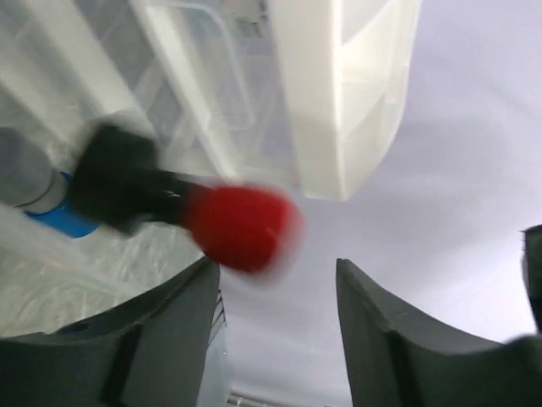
Input: How far do I shift left or right to line up with the small labelled bottle at (33,187)? A rough figure will do.
Output: Left 11 cm
Input: camera to the small labelled bottle at (33,187) distance pls
A rough figure will do.
Output: 16 cm
